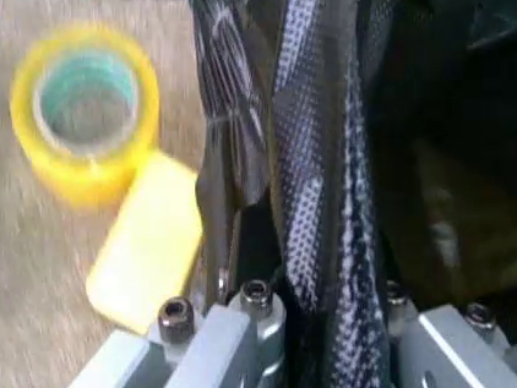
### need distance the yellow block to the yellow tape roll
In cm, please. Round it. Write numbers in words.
thirteen centimetres

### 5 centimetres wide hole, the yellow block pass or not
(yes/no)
no

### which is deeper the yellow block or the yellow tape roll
the yellow tape roll

